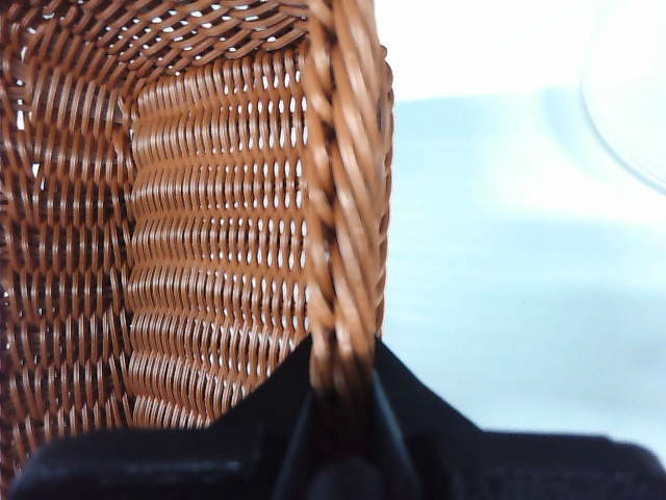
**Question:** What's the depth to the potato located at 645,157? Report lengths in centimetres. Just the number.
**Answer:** Not in view

